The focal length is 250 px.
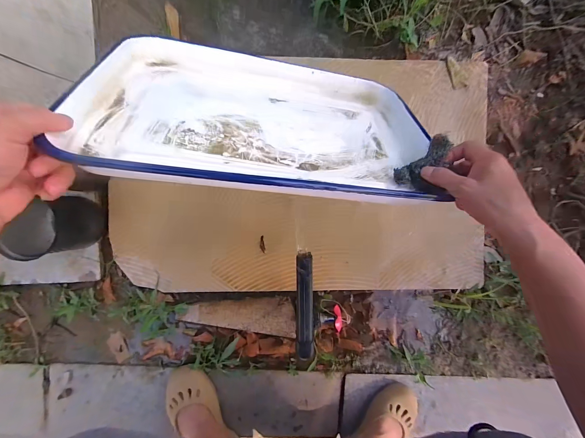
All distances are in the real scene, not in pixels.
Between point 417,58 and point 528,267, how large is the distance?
1.525ft

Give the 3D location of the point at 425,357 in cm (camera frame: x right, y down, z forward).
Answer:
(29.4, 30.6, 56.2)

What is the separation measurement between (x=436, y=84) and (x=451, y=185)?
34.3cm

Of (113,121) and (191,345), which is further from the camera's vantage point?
(191,345)

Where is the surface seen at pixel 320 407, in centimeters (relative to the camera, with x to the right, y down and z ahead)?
(6.1, 40.7, 54.9)

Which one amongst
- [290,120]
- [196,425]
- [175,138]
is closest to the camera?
[175,138]

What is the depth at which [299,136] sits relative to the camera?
36.8cm

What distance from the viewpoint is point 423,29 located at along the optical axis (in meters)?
0.514

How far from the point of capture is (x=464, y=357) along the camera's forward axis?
0.569 m

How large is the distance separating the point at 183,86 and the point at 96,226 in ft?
1.051

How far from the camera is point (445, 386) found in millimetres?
570

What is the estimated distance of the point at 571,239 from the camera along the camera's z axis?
21.12 inches

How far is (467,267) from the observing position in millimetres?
535

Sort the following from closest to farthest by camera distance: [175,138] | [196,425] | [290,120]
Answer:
[175,138], [290,120], [196,425]

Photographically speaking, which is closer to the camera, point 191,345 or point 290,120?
point 290,120

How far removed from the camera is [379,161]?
375 mm

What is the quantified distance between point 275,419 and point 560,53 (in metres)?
0.963

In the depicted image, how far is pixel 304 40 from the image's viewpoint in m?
0.518

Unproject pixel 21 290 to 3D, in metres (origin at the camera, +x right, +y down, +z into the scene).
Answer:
(-0.526, 0.138, 0.495)

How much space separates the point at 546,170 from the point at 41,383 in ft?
3.750

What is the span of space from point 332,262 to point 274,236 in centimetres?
13.1

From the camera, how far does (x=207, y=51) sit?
44.0 centimetres

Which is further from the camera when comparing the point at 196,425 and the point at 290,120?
the point at 196,425
